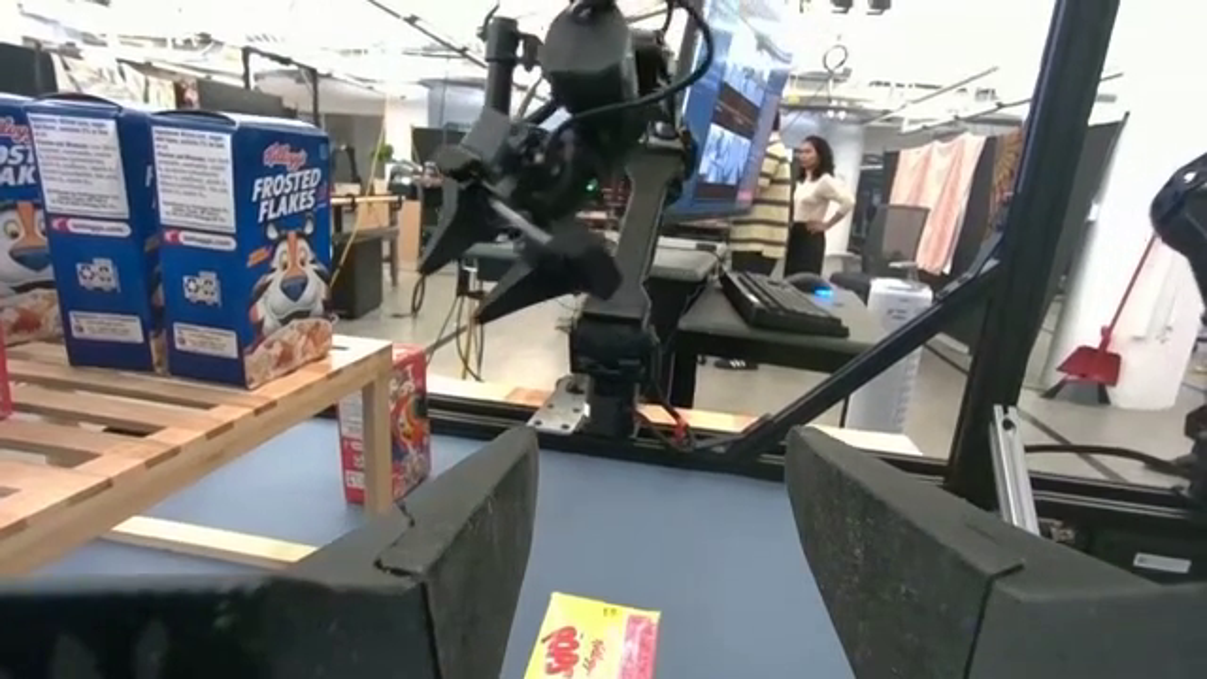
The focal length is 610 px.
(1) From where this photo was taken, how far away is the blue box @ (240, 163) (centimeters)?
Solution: 26.3 cm
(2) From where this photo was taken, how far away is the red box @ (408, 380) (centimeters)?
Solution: 51.9 cm
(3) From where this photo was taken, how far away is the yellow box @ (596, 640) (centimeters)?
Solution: 20.5 cm
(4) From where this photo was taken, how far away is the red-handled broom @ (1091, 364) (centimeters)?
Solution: 357.9 cm
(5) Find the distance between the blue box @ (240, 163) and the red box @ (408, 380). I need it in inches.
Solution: 10.9 in
